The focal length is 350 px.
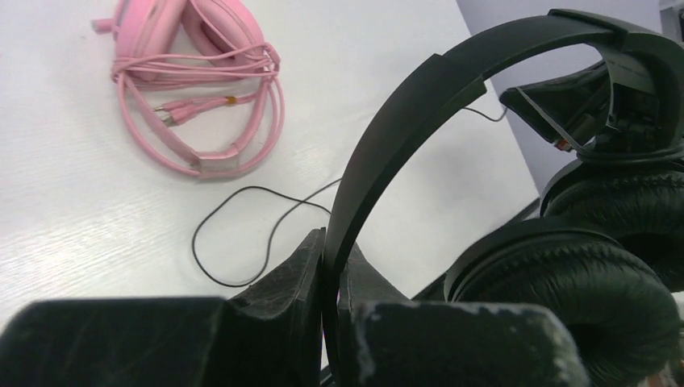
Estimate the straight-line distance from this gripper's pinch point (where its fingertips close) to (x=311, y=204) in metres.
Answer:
0.341

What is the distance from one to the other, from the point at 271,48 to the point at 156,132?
16.4 cm

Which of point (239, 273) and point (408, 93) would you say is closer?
point (408, 93)

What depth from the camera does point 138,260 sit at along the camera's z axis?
14.34 inches

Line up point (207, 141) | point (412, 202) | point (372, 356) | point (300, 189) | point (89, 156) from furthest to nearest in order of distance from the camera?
1. point (412, 202)
2. point (300, 189)
3. point (207, 141)
4. point (89, 156)
5. point (372, 356)

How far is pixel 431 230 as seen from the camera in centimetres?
60.0

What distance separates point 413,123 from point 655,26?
78.7 cm

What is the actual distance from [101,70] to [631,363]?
0.491 metres

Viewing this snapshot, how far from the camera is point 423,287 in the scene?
564 millimetres

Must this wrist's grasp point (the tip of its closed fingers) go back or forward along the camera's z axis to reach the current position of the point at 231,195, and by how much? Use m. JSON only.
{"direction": "forward", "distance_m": 0.281}

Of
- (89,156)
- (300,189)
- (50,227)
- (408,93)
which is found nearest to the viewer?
(408,93)

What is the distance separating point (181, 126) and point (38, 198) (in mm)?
157

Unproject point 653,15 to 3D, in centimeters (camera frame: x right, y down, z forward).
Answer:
(53.0, -31.4, 59.9)

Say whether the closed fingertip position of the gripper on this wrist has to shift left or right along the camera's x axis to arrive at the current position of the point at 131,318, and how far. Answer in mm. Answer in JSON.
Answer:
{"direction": "left", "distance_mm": 16}

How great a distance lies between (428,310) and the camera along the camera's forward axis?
34mm

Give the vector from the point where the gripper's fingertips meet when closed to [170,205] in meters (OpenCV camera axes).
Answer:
(-0.194, -0.007, 0.243)

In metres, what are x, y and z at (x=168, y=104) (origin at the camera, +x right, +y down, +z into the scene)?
(-0.209, -0.109, 0.407)

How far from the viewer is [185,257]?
0.389 meters

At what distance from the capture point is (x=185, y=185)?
405 millimetres

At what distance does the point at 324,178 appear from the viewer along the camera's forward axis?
20.03 inches

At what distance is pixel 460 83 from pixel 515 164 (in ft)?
2.601

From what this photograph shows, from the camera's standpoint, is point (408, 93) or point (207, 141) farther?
point (207, 141)

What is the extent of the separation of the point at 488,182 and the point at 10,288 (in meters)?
0.725

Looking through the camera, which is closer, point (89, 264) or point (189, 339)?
point (189, 339)

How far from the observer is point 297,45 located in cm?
53.2

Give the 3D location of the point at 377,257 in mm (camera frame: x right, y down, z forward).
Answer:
(47, 91, 528)

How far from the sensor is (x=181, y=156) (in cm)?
40.1
